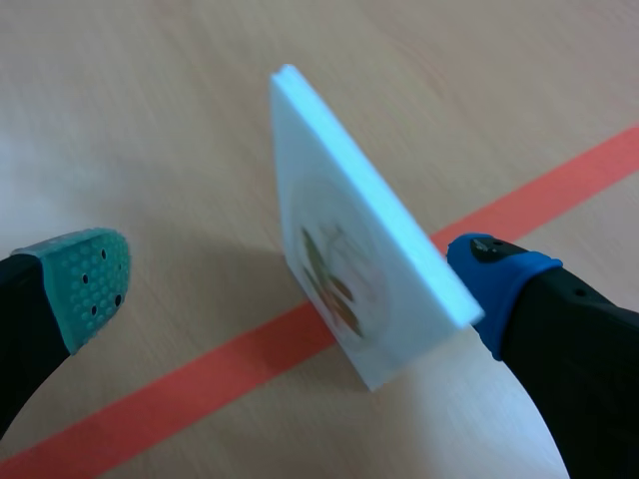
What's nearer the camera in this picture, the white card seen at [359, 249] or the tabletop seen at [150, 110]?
The white card is closer to the camera.
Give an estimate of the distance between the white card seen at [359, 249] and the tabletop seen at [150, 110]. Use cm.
The distance is about 17.3 centimetres.
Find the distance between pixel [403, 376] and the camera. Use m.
Roughly 0.154 metres from the viewpoint.
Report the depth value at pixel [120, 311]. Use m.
It's roughly 0.163 metres from the lens.
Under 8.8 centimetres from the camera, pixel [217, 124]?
Nope
